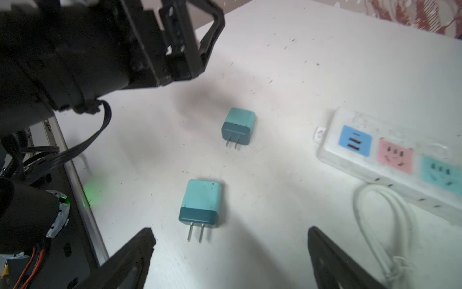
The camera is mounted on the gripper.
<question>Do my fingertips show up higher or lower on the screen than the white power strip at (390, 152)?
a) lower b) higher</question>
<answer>a</answer>
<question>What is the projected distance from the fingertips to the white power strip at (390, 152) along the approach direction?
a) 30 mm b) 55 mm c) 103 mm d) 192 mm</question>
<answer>c</answer>
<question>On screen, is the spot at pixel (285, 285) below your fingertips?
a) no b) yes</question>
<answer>b</answer>
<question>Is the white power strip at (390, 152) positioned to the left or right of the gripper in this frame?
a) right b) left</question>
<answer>a</answer>
